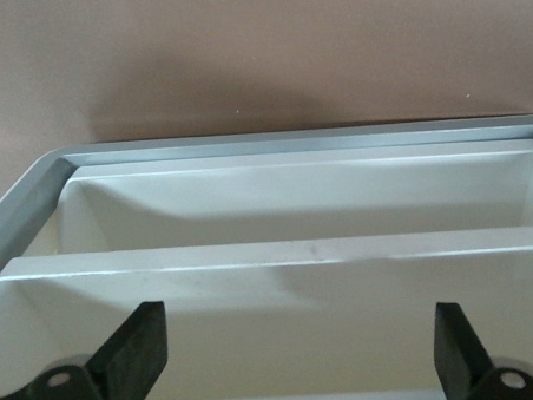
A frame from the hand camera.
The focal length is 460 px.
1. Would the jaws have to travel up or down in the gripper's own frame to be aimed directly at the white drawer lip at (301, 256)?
up
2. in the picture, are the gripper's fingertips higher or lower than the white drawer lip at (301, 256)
lower
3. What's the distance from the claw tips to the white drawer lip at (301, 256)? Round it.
3 cm
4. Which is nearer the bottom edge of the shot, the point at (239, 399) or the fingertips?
the point at (239, 399)
